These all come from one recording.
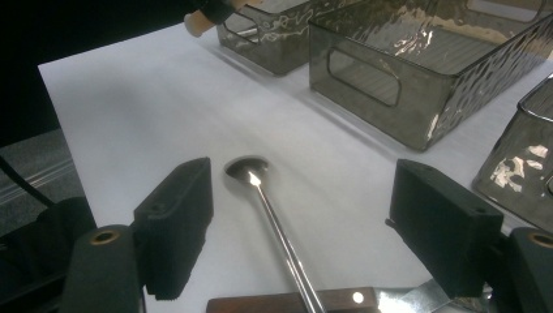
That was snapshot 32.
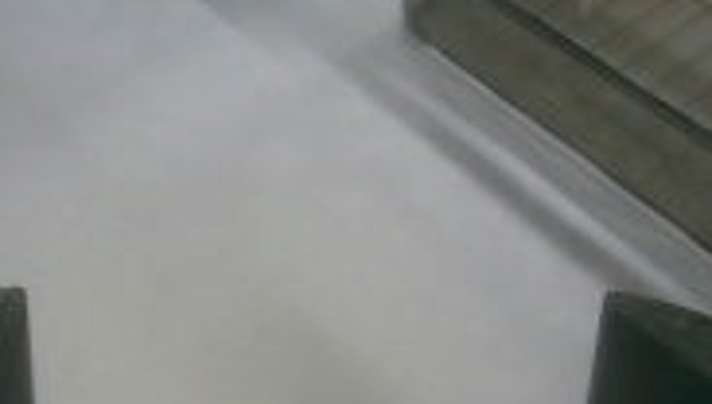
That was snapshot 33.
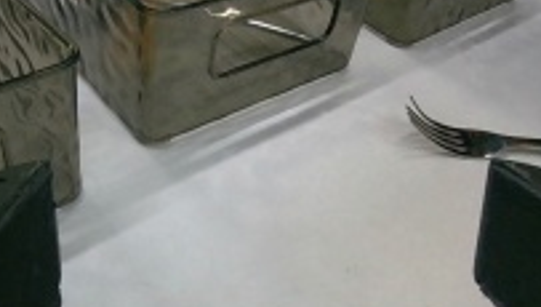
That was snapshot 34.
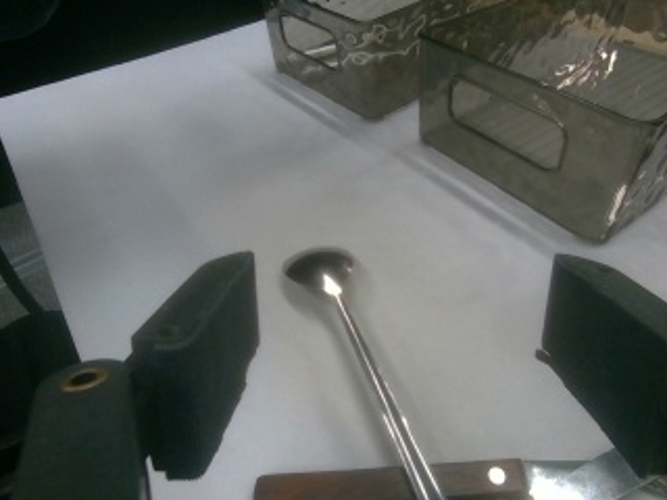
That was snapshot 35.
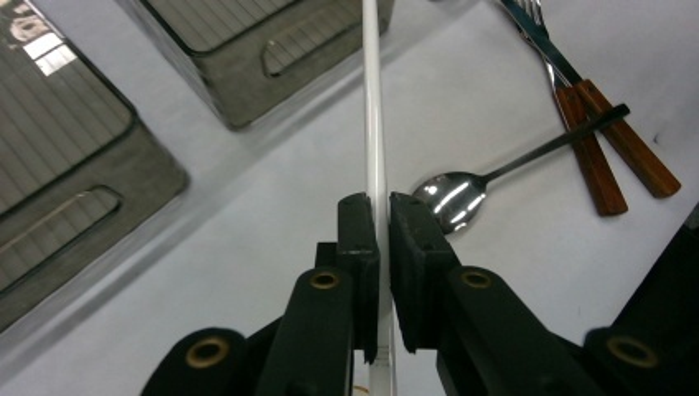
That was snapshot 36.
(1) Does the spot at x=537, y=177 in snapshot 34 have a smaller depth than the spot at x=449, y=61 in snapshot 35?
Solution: Yes.
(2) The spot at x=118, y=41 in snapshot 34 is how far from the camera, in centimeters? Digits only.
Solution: 26.3
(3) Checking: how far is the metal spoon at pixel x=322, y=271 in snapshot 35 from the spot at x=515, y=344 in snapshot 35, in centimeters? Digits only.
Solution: 10.3
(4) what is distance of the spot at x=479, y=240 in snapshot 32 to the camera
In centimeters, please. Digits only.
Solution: 6.6
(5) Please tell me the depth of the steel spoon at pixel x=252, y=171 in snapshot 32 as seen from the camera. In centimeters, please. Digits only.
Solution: 24.2
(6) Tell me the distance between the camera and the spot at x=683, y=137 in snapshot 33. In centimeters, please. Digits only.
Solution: 19.9
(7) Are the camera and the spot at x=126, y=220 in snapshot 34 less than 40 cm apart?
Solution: Yes.
